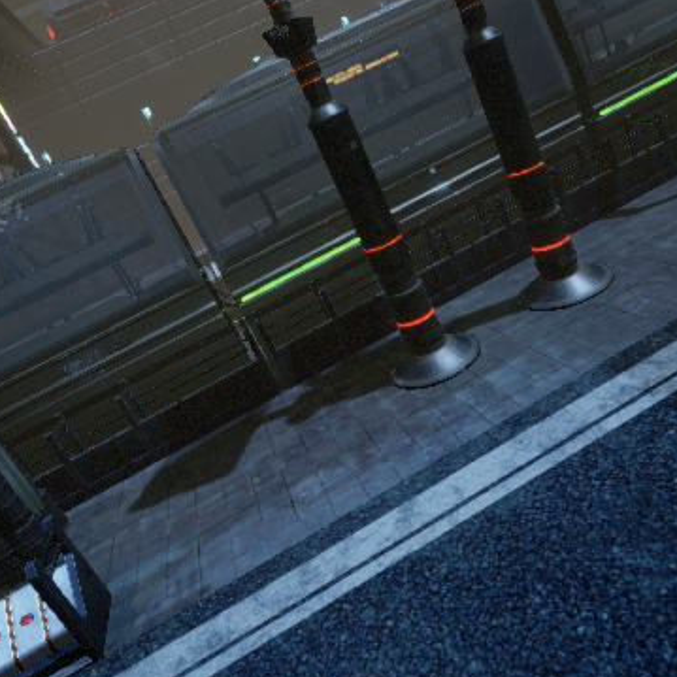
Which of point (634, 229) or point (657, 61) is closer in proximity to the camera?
point (634, 229)

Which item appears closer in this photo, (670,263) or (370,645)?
(370,645)

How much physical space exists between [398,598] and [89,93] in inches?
1279

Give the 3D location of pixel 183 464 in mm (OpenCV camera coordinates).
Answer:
(-2446, 1990, 9752)

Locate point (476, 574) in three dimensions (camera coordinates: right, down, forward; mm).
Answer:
(1202, 2038, 5319)

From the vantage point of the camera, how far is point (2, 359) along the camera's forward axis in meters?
10.8

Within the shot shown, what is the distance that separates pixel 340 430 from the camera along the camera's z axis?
336 inches

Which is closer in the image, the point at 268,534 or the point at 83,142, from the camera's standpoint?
the point at 268,534

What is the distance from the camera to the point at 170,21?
31.0 metres

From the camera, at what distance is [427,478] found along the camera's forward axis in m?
6.77

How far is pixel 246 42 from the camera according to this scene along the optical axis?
3215 centimetres

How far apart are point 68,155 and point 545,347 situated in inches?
1209

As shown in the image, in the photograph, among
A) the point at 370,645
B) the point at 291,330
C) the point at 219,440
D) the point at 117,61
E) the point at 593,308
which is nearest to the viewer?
the point at 370,645

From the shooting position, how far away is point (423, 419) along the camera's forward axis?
25.7ft

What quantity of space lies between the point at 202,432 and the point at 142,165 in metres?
5.03

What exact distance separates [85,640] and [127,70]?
31.2m

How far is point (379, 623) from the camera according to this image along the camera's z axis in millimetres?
5325

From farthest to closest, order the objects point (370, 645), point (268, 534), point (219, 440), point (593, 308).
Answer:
1. point (219, 440)
2. point (593, 308)
3. point (268, 534)
4. point (370, 645)

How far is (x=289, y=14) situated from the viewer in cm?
723

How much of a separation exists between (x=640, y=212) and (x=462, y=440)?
6.41m

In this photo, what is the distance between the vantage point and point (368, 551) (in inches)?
243

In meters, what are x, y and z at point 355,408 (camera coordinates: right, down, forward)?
(0.26, 1.01, 8.91)

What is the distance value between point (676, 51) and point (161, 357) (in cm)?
1227
